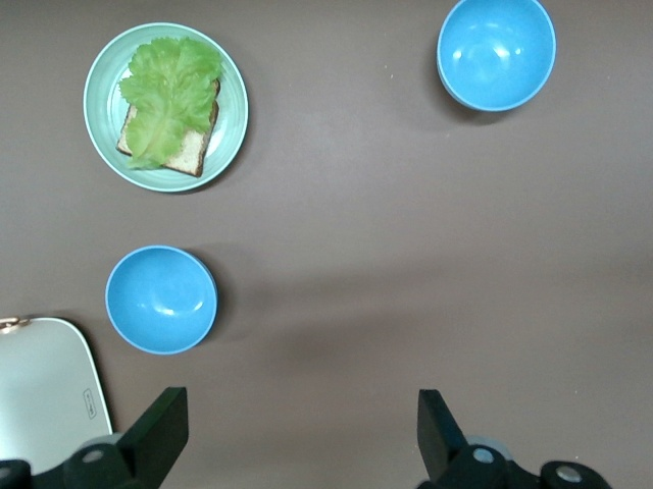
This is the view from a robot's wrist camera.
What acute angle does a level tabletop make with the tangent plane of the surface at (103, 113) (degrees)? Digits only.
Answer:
31
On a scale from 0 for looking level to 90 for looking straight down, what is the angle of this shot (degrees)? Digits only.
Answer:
84
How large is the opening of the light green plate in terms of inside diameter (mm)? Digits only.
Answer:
188
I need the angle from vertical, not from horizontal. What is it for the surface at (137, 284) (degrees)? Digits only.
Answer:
49
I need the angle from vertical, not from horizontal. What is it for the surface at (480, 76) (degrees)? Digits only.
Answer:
86
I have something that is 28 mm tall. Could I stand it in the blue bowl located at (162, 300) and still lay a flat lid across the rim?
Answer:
Yes.
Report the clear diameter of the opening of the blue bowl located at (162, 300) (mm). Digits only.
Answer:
124
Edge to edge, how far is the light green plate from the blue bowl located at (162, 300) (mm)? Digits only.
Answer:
66
